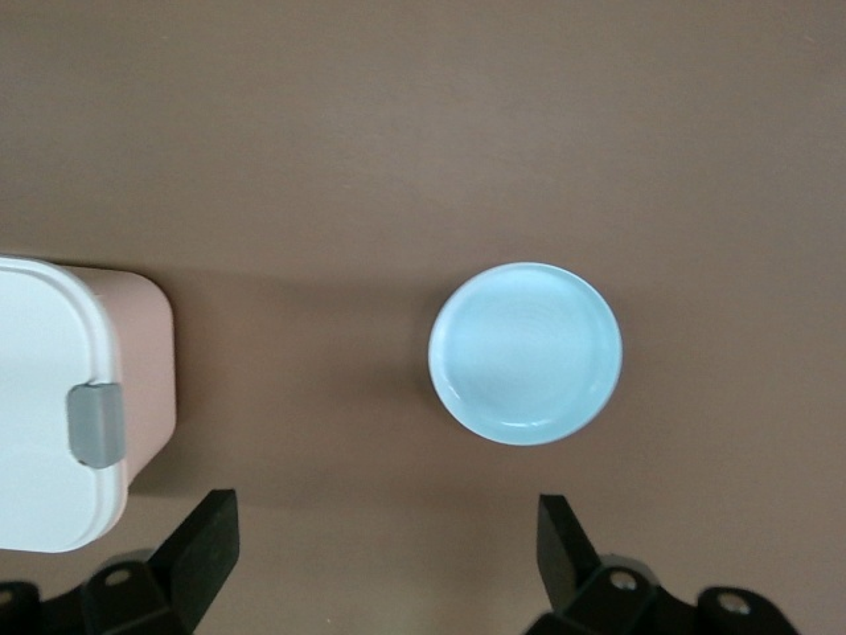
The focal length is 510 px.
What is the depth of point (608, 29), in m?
0.45
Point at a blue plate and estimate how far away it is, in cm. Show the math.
Position in the image: (525, 352)
Endpoints: (428, 353), (621, 353)
Size in the image = 621 - 428 = 193 px
True size ≈ 18.6 cm
Distance from the camera = focal length · true size / size in the image = 510 · 18.6 / 193 = 49.2 cm
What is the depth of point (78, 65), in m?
0.48
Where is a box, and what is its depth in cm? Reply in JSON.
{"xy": [61, 412], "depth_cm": 37.7}
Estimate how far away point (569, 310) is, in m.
0.50
